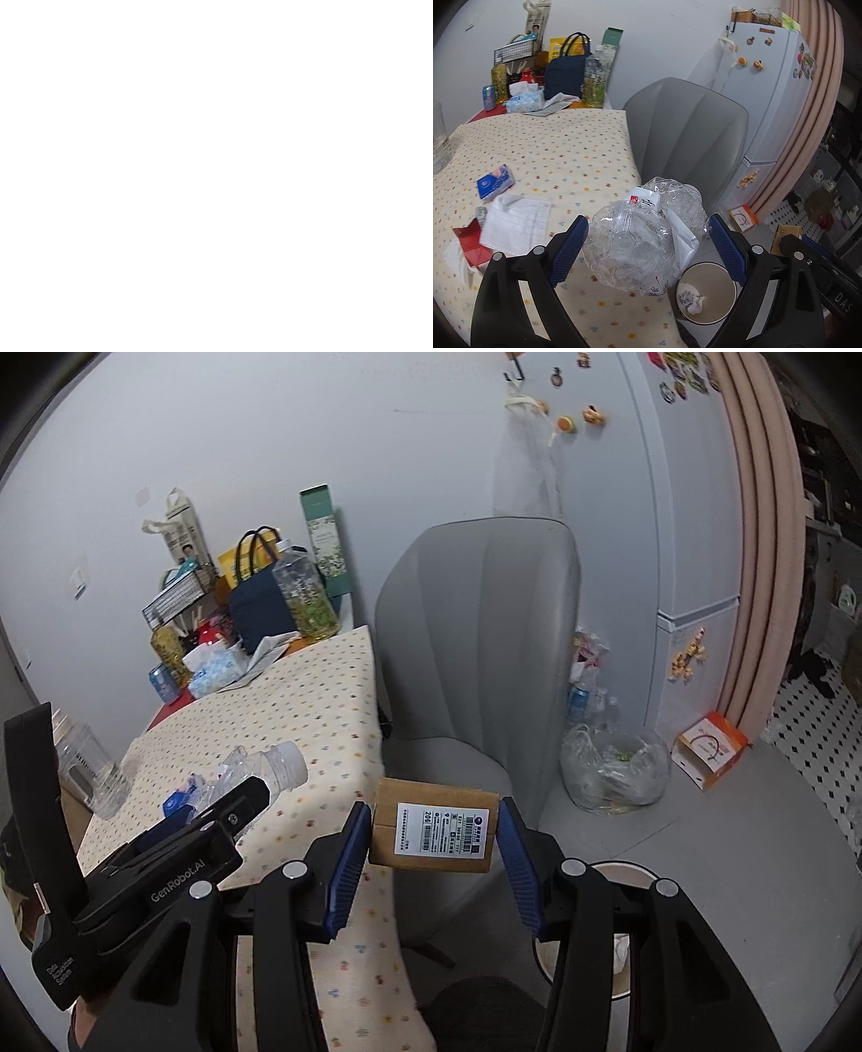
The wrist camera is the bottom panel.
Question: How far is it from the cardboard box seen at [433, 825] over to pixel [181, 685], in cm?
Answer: 101.2 centimeters

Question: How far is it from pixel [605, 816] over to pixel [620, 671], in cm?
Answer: 48.3 centimeters

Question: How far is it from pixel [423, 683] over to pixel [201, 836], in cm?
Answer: 64.2 centimeters

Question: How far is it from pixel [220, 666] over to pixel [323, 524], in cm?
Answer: 52.0 centimeters

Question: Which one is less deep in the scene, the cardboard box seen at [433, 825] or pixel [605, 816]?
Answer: the cardboard box seen at [433, 825]

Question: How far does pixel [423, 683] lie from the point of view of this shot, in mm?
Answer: 722 millimeters

